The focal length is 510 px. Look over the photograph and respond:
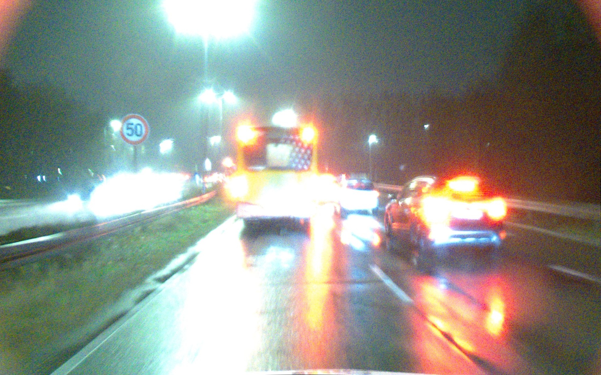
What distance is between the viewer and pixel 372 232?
70.1 feet

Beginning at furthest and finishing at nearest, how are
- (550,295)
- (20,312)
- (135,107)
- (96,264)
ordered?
(135,107) → (96,264) → (550,295) → (20,312)

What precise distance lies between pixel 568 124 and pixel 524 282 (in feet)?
71.1

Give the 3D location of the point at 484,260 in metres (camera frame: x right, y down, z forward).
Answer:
(3.34, 1.35, 9.44)

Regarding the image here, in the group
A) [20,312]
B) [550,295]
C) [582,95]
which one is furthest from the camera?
[582,95]

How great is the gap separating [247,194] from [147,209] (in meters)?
2.88

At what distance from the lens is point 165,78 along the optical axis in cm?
1257

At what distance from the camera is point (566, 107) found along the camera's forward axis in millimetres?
23845

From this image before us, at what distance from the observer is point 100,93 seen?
12.1 meters

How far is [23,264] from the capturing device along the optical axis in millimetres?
6380

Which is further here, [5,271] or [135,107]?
[135,107]

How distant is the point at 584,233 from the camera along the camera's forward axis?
14.2 metres

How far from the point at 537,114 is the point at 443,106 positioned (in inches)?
1255

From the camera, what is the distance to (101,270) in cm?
837

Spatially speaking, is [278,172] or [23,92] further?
[23,92]

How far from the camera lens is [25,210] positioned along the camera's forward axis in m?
29.0

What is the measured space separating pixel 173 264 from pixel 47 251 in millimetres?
2723

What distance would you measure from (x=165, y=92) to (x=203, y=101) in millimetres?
13964

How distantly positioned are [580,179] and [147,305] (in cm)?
2543

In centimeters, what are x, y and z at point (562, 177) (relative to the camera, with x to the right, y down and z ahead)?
(1404, -36, 2755)

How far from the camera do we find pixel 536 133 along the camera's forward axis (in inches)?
1082

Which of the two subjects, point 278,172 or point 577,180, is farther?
point 577,180

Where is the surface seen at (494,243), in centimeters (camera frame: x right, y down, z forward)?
(359, 107, 962)
